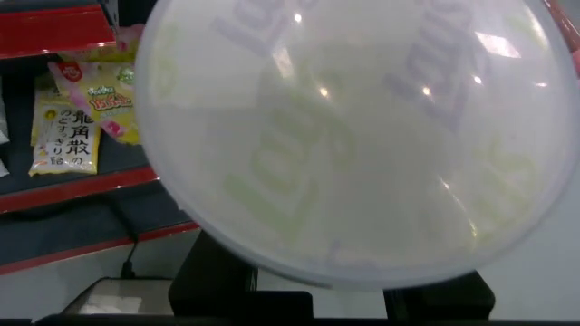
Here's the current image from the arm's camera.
How far off is the spot at (27, 146) from whoever took this picture?
A) 77 mm B) 658 mm C) 321 mm D) 157 mm
B)
How far off is the spot at (19, 69) from whoever took this picture?
A) 385 mm B) 688 mm
B)
How far off is the spot at (147, 230) from whoever took this picture?
A) 536 mm B) 1010 mm C) 1905 mm
B)
How far off is the spot at (31, 64) from whoever took this picture?
A) 427 mm B) 1094 mm C) 684 mm
C)
How far off is the spot at (96, 259) from whoever took this picture?
A) 1038 mm B) 735 mm
A)
How far off is the spot at (164, 254) from whoever took this picture?
A) 1081 mm B) 617 mm
A)
How far is it from the spot at (19, 69) over to the spot at (27, 146)?
A) 281 mm B) 413 mm C) 191 mm D) 130 mm
C)
